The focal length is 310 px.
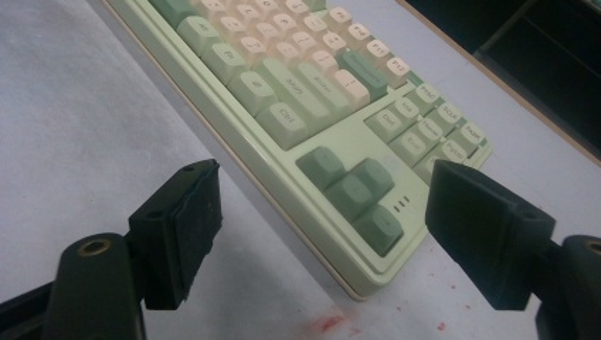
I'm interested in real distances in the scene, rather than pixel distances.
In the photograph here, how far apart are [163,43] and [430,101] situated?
161 mm

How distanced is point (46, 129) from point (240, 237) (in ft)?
0.310

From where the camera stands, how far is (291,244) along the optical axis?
144 mm

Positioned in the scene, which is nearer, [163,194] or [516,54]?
[163,194]

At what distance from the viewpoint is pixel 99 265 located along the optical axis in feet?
0.192

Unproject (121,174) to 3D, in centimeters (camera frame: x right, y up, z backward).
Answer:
(-7.7, -0.2, -13.2)

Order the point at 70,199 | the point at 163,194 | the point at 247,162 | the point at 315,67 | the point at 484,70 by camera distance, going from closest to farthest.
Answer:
the point at 163,194 < the point at 70,199 < the point at 247,162 < the point at 315,67 < the point at 484,70

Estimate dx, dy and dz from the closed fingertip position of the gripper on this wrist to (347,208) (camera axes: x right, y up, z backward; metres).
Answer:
(0.012, -0.011, -0.024)

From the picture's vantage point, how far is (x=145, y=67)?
0.171 meters

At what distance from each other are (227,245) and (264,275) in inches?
0.80

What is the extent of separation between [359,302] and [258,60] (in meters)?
0.135

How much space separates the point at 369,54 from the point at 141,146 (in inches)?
6.04

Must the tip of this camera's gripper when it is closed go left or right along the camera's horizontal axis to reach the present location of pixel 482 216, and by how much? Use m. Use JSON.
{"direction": "right", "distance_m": 0.038}

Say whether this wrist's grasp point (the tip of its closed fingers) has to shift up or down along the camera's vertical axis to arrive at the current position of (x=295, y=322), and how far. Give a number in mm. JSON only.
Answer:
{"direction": "down", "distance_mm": 56}

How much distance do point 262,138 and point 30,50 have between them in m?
0.122

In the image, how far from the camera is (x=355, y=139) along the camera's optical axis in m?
0.168

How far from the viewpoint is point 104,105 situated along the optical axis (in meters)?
0.148

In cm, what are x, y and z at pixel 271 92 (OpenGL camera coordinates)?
(-1.4, 3.9, -15.5)

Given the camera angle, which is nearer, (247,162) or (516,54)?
(247,162)

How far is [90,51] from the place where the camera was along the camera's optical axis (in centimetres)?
16.3

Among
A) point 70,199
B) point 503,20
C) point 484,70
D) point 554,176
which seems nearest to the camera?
point 70,199

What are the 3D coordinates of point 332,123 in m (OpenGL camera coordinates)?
(0.018, 0.025, -0.169)

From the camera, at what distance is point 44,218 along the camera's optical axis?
0.366ft

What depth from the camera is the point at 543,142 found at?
33.1 cm

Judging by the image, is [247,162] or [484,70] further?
[484,70]

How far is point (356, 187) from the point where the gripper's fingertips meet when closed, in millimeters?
33

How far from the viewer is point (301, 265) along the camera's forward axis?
14.0 cm
